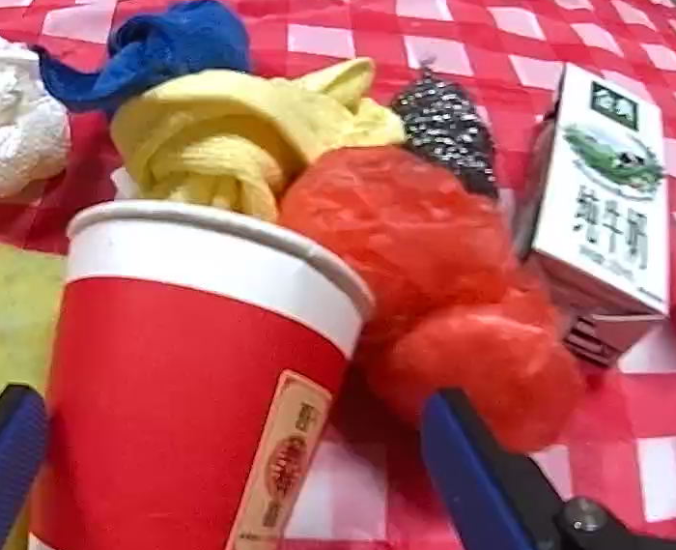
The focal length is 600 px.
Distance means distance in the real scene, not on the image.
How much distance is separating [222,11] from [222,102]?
0.357 feet

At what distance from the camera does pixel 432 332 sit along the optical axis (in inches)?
5.68

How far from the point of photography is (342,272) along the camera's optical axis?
12.1 centimetres

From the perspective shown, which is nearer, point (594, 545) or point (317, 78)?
point (594, 545)

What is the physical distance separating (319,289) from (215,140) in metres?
0.073

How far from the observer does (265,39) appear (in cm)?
28.5

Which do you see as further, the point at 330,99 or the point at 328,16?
the point at 328,16

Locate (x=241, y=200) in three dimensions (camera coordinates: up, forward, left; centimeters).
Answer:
(2.2, 17.2, 2.8)

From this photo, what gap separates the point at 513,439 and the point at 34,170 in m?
0.179

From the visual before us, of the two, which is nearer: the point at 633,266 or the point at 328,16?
the point at 633,266

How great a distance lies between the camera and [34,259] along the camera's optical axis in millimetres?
163

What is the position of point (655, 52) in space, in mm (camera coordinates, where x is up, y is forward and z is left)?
(150, 359, -235)

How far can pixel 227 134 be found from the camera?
0.168 meters

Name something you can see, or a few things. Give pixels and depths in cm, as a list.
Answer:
- blue cloth [169, 54]: 18.1 cm
- knotted yellow cloth [235, 140]: 16.9 cm
- crumpled orange plastic bag [449, 295]: 14.4 cm
- steel scourer [443, 125]: 20.3 cm
- red paper cup [192, 410]: 10.5 cm

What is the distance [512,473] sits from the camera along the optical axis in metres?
0.093

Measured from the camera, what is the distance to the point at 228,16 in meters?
0.242

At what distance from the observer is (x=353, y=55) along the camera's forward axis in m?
0.287

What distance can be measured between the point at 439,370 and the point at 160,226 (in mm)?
76
